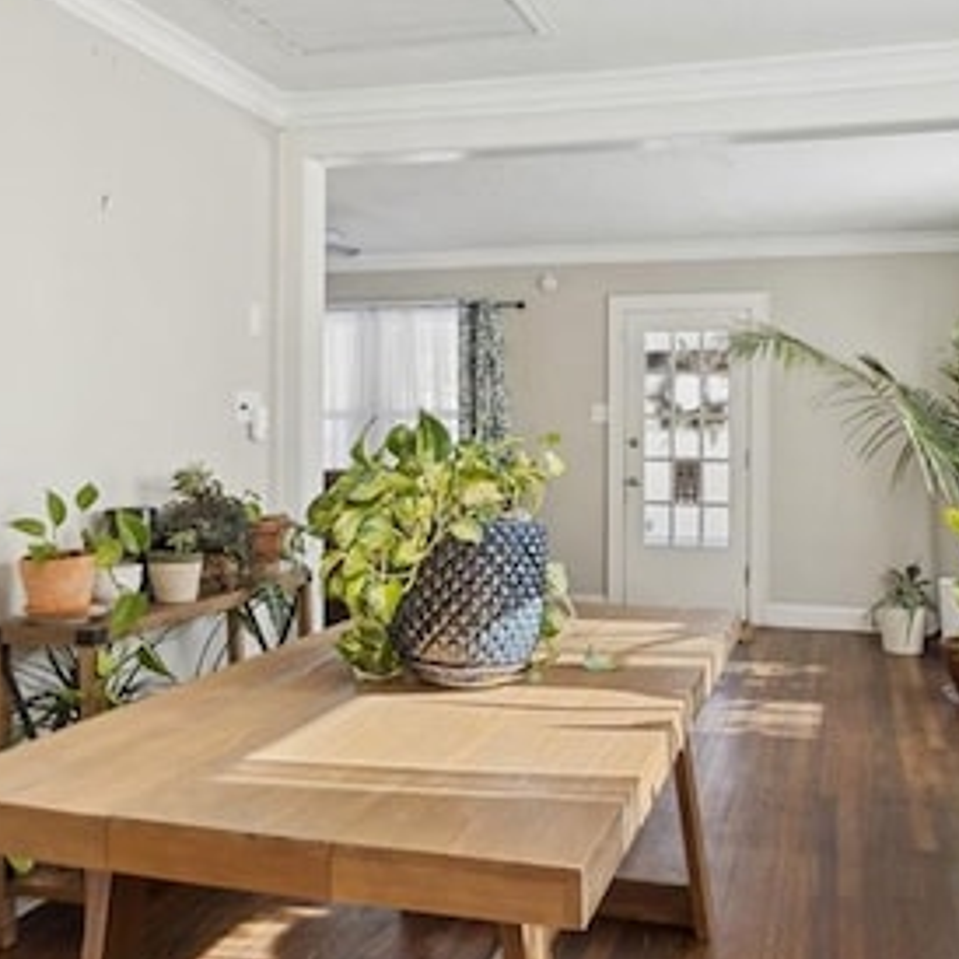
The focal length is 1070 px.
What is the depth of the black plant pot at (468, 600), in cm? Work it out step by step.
Endpoints: (495, 517), (495, 683)
Physical size: about 23.9 cm
Size in the image = 683 - 517 = 166 px
Depth = focal length * physical size / size in the image = 1070 * 23.9 / 166 = 154.1 cm
